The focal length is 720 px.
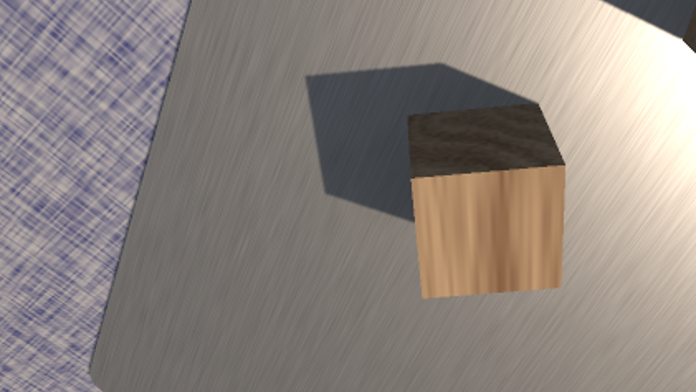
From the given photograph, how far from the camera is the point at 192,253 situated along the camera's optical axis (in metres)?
0.267

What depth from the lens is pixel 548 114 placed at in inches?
9.13

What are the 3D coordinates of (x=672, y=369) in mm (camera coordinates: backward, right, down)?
(-285, 132, 71)

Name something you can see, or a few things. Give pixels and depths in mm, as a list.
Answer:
- cube [486,200]: 200 mm

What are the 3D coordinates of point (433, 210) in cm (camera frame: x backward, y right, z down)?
(-20.3, 2.4, 0.4)

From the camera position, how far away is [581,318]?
274mm

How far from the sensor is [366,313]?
0.277m

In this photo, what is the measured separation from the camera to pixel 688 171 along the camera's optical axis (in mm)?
240

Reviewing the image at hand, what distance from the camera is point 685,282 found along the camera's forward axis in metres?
0.263

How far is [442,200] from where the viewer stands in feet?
0.660

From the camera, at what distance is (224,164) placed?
0.247 meters
